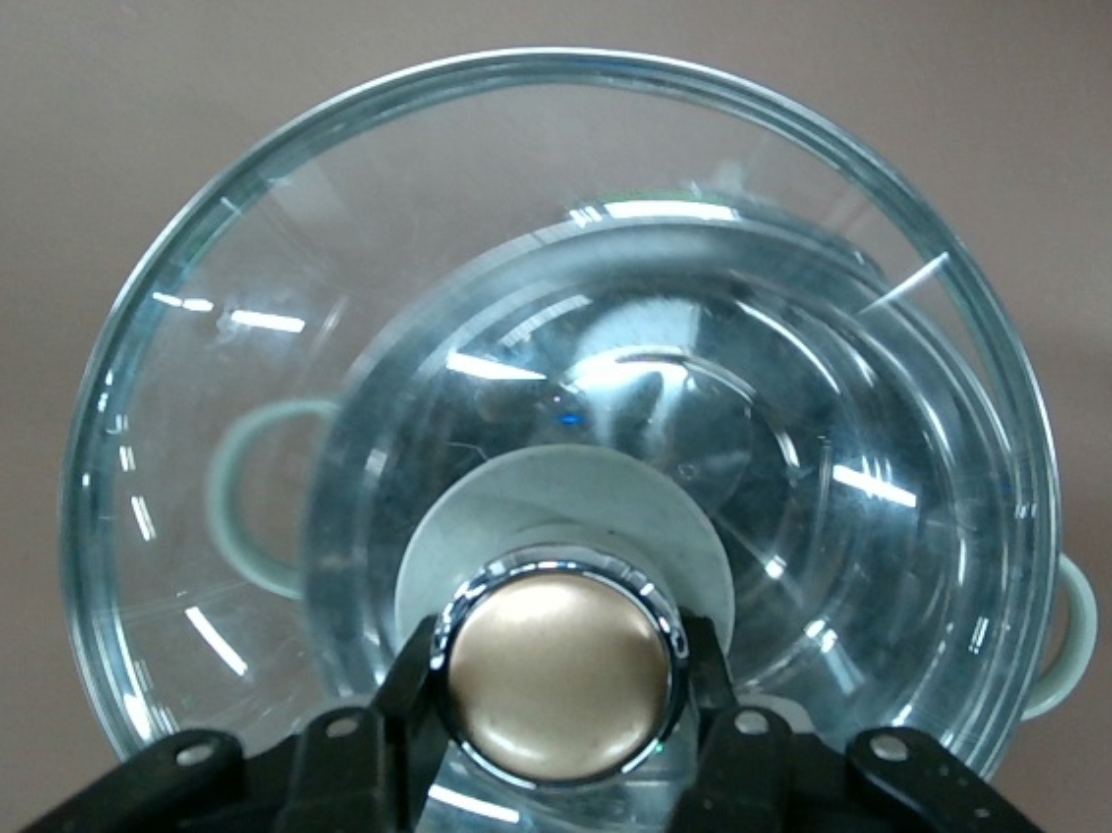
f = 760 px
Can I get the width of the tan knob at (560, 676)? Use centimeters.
About 3.8cm.
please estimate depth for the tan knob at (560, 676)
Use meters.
Looks like 0.131m.
